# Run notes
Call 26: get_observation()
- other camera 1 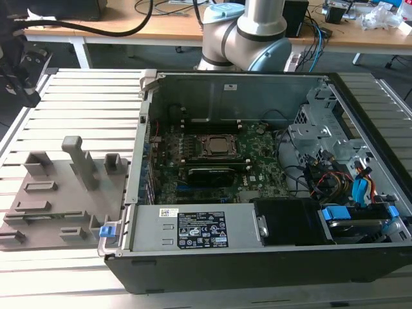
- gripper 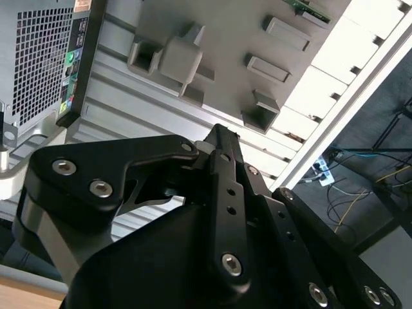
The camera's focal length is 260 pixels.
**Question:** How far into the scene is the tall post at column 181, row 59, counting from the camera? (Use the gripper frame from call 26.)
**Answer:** 19.6 centimeters

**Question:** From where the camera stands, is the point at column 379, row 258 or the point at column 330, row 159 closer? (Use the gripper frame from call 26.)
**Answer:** The point at column 330, row 159

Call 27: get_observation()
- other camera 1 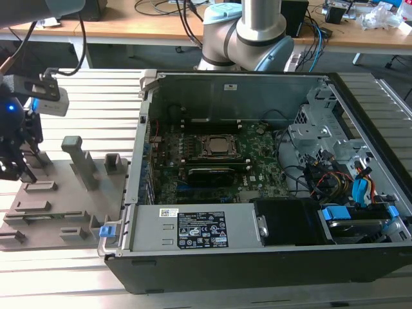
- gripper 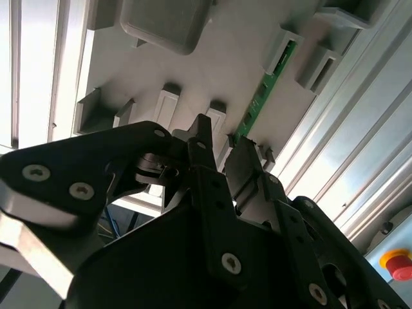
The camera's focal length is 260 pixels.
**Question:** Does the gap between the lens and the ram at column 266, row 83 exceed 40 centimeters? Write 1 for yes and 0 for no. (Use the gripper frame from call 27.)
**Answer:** 0

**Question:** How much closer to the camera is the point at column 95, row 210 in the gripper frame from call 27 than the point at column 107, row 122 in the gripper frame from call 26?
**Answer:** 32.0 centimeters

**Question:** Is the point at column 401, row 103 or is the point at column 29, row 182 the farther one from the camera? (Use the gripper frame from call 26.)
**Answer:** The point at column 401, row 103

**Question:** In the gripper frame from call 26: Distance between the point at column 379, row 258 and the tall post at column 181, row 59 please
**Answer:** 189.4 centimeters

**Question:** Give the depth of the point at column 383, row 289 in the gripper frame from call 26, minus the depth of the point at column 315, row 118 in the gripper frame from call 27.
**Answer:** -17.3 centimeters

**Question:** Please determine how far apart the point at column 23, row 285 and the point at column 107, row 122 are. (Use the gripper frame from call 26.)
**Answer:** 82.3 centimeters

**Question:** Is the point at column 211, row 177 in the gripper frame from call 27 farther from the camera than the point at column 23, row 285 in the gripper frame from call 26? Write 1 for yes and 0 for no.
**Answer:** 0

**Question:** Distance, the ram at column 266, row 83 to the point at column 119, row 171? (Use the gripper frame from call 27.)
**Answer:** 16.9 centimeters

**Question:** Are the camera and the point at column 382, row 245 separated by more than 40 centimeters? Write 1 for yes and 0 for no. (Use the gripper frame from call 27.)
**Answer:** 0

